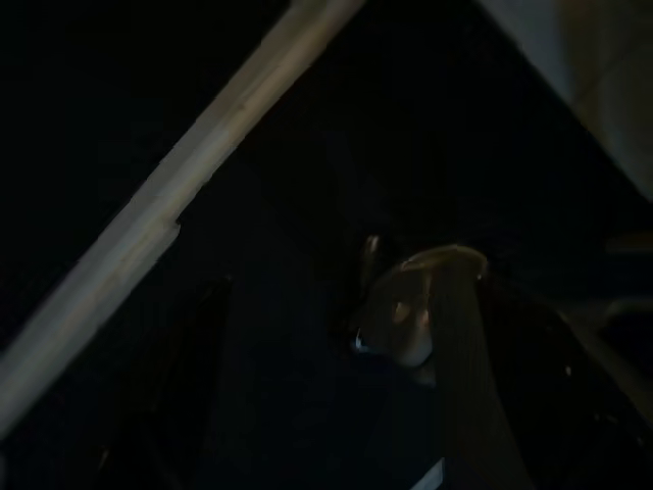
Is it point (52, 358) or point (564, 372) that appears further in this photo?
point (52, 358)

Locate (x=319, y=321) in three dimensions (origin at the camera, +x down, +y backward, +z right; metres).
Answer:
(0.114, -0.606, -0.013)

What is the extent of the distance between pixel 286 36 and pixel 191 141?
189mm

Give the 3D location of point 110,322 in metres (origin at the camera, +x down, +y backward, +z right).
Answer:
(0.101, -0.529, -0.278)

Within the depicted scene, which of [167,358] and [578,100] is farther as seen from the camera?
[578,100]

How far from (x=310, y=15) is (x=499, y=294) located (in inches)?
22.22

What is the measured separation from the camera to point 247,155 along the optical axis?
0.562 m

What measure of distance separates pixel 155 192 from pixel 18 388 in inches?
11.41

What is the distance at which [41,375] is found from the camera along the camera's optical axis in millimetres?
514

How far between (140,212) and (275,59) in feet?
0.882

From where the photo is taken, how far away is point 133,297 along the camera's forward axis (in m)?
0.535

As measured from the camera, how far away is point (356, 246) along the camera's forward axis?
613 mm

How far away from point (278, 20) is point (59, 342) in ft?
1.640

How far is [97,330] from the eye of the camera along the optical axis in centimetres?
52.7

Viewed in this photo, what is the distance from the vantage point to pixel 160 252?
0.543m

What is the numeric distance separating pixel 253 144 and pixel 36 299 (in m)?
0.333

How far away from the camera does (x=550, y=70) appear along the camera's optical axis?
0.637m

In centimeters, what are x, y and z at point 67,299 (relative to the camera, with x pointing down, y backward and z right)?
(7.1, -51.9, -32.6)

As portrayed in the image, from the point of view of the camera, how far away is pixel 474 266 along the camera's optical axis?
304 mm

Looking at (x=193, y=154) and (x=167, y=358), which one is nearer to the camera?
(x=167, y=358)

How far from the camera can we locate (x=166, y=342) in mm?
76
